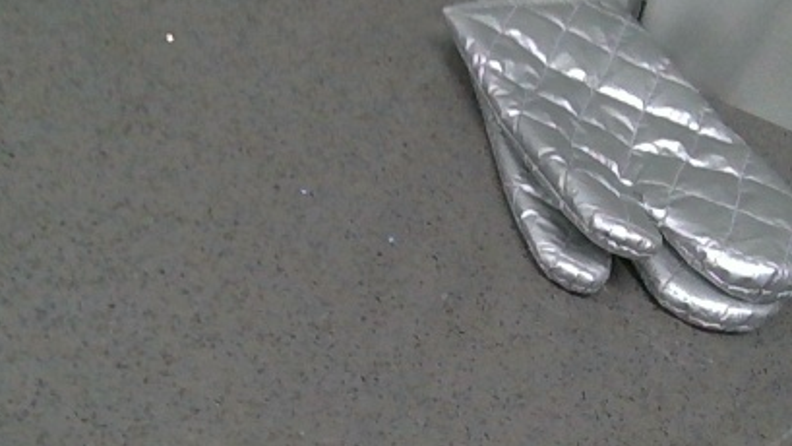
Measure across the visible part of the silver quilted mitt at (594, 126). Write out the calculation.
Physical span: about 27.5 cm
Endpoints: (481, 2), (767, 315)
Apparent span = sqrt((767 - 481)^2 + (315 - 2)^2) = 424 px
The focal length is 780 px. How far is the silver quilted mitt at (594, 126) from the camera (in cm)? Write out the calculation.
Distance = focal length * physical span / apparent span = 780 * 27.5 / 424 = 50.6 cm
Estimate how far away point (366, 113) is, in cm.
47.7
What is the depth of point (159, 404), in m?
0.328
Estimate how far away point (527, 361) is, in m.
0.398
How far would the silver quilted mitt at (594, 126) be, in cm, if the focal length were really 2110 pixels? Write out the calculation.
Distance = focal length * physical span / apparent span = 2110 * 27.5 / 424 = 136.9 cm
